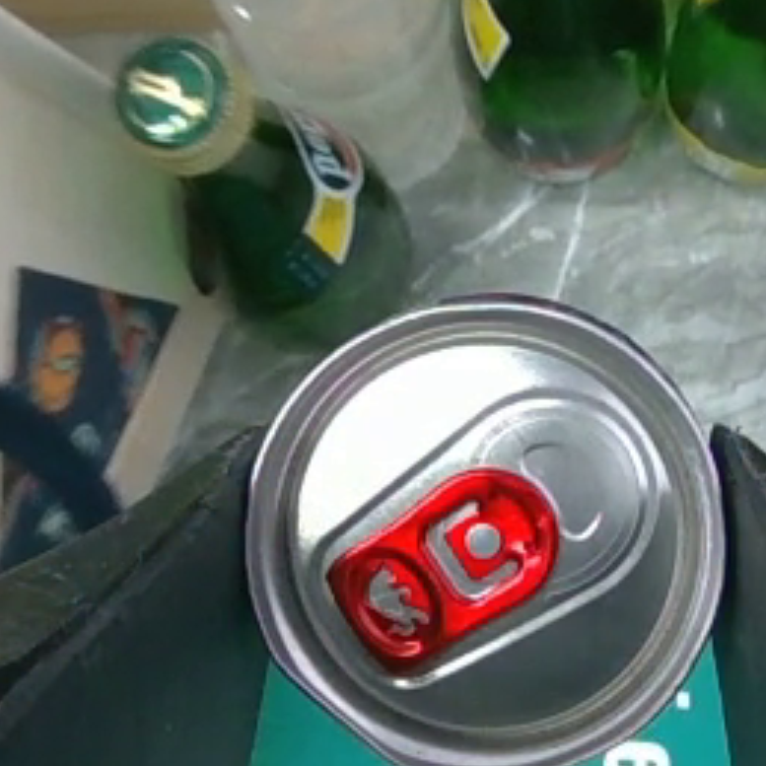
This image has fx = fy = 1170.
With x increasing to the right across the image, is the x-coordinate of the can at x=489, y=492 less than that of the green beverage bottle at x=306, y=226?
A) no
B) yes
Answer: A
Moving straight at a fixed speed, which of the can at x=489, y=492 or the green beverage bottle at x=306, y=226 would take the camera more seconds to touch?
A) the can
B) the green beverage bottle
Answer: B
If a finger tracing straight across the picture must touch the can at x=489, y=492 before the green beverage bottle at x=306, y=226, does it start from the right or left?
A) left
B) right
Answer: B
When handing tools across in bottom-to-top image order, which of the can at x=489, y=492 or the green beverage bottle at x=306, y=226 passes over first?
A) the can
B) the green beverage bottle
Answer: A
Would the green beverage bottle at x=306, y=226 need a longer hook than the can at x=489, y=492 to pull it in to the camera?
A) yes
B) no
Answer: A
